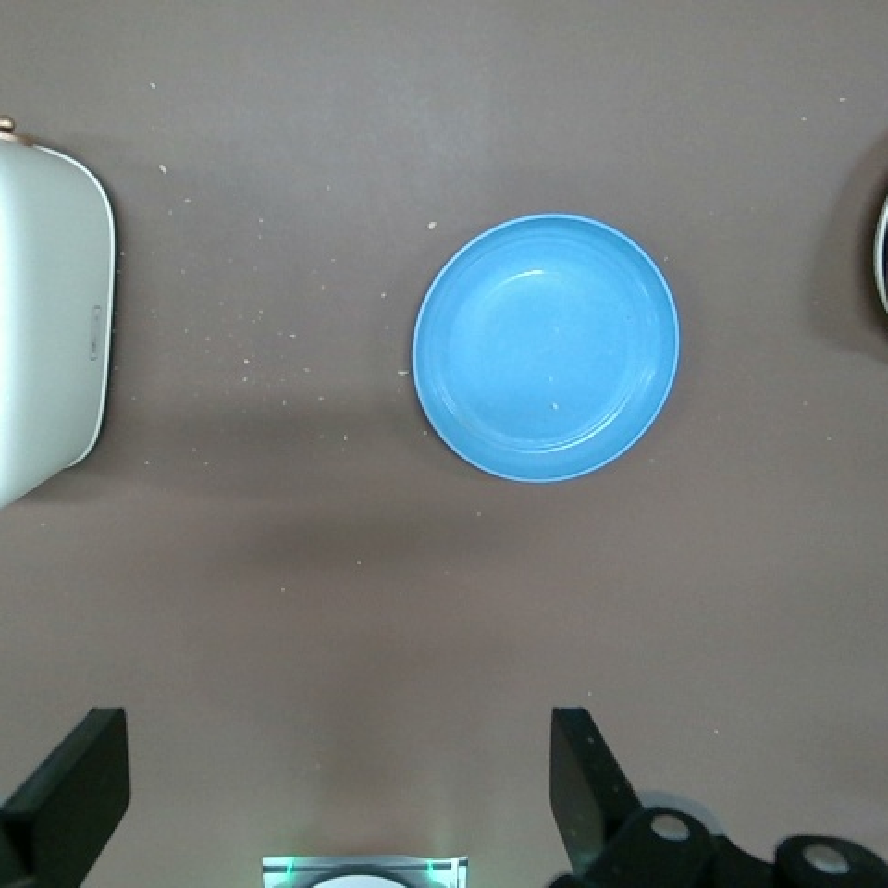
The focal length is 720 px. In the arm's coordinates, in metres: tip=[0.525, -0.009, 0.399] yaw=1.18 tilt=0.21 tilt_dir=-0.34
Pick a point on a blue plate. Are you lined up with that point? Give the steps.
Blue plate: pixel (546, 346)
Where the gripper would land: (367, 377)
Gap right in the picture ≈ 0.137 m
Gap up in the picture ≈ 0.023 m
Picture right, in the arm's axes = (cos(yaw), sin(yaw)) = (cos(1.18), sin(1.18)) = (0.381, 0.925)
Picture up, in the arm's axes = (-sin(yaw), cos(yaw)) = (-0.925, 0.381)
Move = gap right × picture right + gap up × picture up = 0.137 × (0.381, 0.925) + 0.023 × (-0.925, 0.381) = (0.031, 0.135) m
Target = tip + move = (0.525, -0.009) + (0.031, 0.135) = (0.556, 0.126) m
Distance to move = √(0.031² + 0.135²) = 0.139 m
Lined up (within 0.02 m)? 0.139 ≥ 0.02, so no
